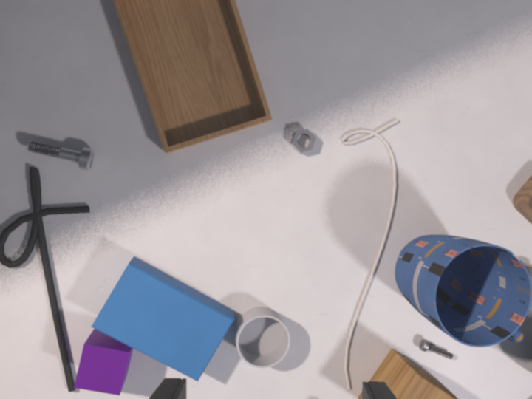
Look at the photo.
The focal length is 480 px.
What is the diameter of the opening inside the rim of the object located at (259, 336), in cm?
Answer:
4.4
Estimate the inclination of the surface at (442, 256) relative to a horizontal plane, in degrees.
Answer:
90
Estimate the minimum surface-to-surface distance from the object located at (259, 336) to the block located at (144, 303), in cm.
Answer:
1.0
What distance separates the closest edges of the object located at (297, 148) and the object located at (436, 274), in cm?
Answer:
12.8
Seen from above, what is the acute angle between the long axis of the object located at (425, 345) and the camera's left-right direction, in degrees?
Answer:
24
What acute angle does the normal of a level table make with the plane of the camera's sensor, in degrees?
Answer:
82
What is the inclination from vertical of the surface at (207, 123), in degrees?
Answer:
90
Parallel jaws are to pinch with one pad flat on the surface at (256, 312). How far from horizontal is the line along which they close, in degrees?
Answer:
1
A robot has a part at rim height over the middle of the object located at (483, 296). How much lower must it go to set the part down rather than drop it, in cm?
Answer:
8.5
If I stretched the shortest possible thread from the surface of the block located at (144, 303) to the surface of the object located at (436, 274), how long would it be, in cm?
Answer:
15.4
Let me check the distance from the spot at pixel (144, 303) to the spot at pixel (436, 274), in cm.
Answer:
23.8
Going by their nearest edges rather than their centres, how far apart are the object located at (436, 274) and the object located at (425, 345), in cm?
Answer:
3.0
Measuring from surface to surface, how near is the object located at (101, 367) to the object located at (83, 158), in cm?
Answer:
14.1
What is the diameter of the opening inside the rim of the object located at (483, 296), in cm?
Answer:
7.9
